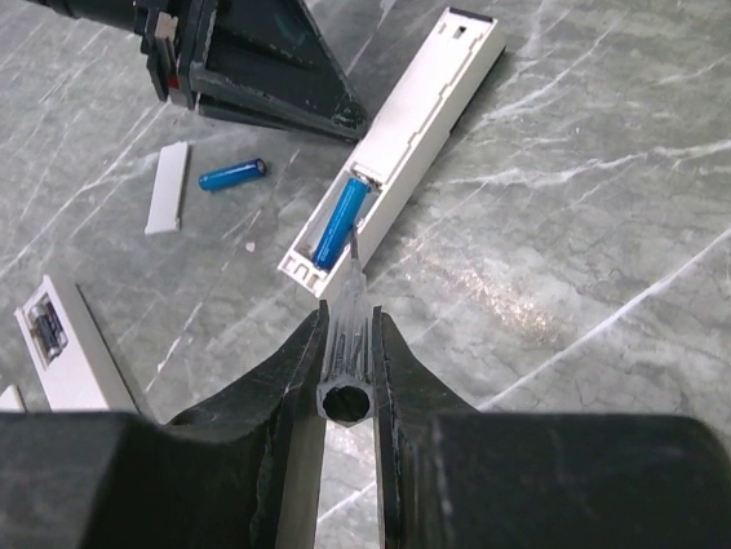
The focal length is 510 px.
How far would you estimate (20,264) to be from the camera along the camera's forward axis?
37.8 centimetres

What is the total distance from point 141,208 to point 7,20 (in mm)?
360

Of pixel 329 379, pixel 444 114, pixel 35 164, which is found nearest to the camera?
pixel 329 379

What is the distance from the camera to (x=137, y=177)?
13.54 inches

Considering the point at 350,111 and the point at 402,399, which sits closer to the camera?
the point at 402,399

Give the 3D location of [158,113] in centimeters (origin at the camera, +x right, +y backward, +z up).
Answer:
(-14.6, -35.5, 11.4)

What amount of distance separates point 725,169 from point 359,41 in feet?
0.643

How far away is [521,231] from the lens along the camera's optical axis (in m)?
0.217

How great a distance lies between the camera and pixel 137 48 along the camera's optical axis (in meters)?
0.390

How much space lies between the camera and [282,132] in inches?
11.63

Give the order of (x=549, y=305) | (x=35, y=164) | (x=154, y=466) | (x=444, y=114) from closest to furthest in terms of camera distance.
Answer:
(x=154, y=466)
(x=549, y=305)
(x=444, y=114)
(x=35, y=164)

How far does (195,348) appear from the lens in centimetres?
27.9

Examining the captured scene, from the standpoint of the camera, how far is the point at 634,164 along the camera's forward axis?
203mm

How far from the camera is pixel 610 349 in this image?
0.622 feet

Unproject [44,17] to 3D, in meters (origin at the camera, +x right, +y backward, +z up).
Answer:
(-0.308, -0.478, 0.246)

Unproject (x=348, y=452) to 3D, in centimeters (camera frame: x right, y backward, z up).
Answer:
(-0.8, -22.4, -7.8)

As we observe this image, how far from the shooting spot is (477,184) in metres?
0.232

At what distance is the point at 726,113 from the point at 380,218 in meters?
0.145

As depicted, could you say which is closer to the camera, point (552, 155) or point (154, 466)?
point (154, 466)

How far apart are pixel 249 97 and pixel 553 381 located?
170mm

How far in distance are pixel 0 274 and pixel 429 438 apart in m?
0.451

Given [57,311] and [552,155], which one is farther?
[57,311]

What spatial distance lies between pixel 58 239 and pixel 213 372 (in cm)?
18.7
